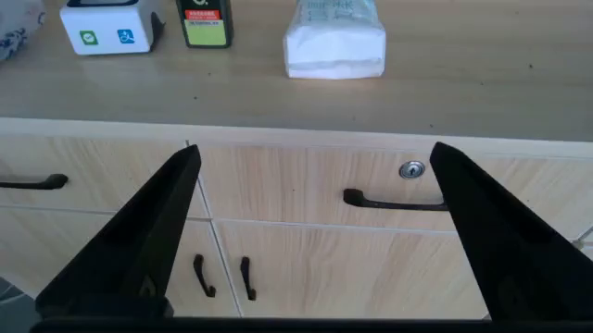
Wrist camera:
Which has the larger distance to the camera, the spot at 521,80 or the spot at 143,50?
The farther one is the spot at 143,50.
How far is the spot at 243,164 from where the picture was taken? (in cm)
Roughly 32.4 cm from the viewpoint.
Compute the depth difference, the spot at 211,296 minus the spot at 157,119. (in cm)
My estimate is 23.6 cm.
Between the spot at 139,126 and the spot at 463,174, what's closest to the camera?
The spot at 463,174 is the nearer one.
